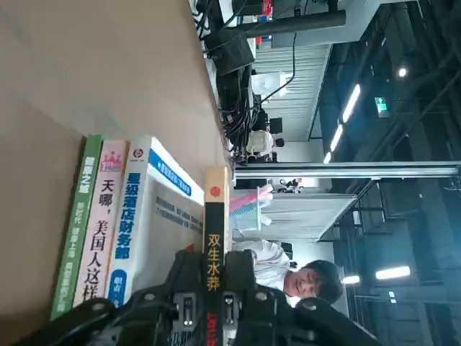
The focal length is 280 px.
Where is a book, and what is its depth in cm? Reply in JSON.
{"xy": [91, 277], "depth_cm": 14.9}
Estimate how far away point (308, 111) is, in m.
5.78
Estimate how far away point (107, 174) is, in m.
0.17
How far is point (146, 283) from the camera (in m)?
0.16
